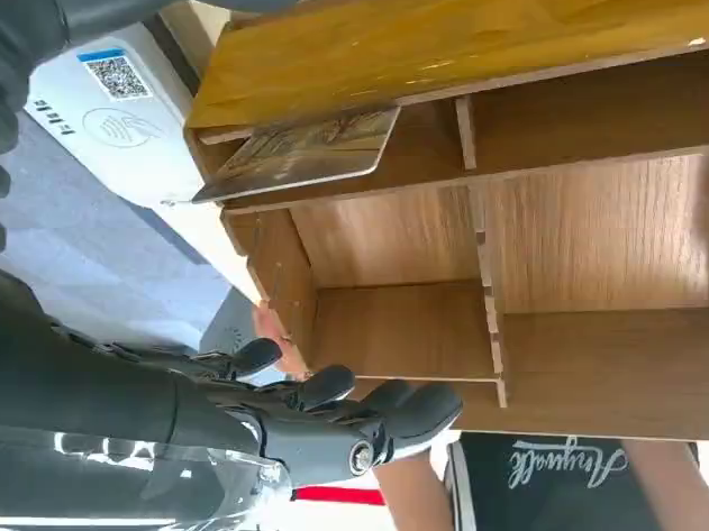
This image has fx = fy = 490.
Input: what is distance of the card seen at x=300, y=152 to the camera
Output: 14.7 centimetres.
Input: How far is point x=689, y=476 from the card seen at x=300, y=152?
Output: 84.6 centimetres.
Input: How much farther into the scene does point x=689, y=476 lie than the white sensor seen at x=109, y=119?
Output: 49.5 centimetres.
Input: Depth ordering question: point x=520, y=120 in front of point x=178, y=43 relative to the camera? Yes or no?
Output: Yes.
Input: Is distance camera to point x=588, y=272 smaller than 33 centimetres? Yes or no?
Output: Yes.
